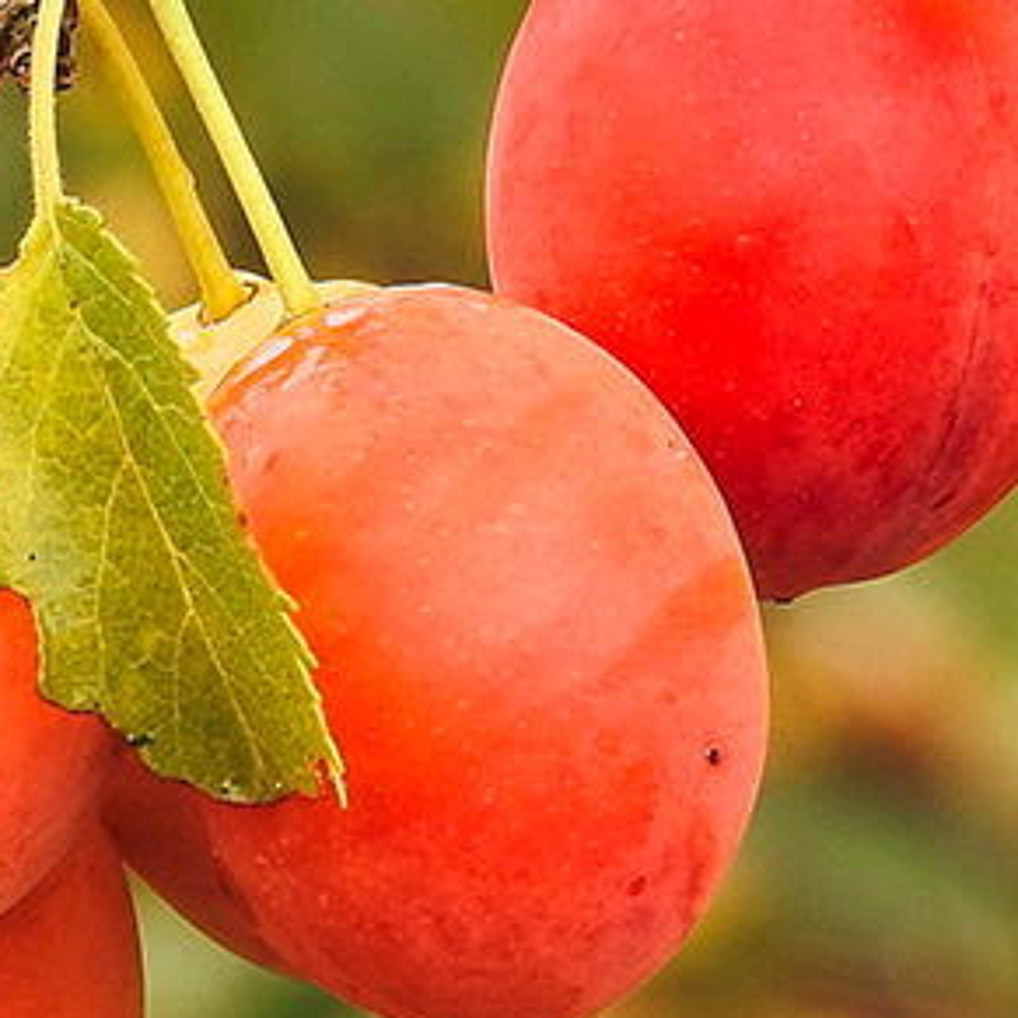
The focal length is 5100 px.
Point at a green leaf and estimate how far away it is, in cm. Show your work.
Position in the image: (124, 522)
Edge pixels: (19, 250), (250, 795)
Apparent size = √((250 - 19)² + (795 - 250)²) = 592 px
Actual size ≈ 3.0 cm
Depth = focal length × actual size / apparent size = 5100 × 3.0 / 592 = 25.8 cm
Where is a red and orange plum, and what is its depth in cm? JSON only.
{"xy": [481, 673], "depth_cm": 26.5}
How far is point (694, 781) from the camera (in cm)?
27.3
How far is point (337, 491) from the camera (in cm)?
26.7
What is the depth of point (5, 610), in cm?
26.1
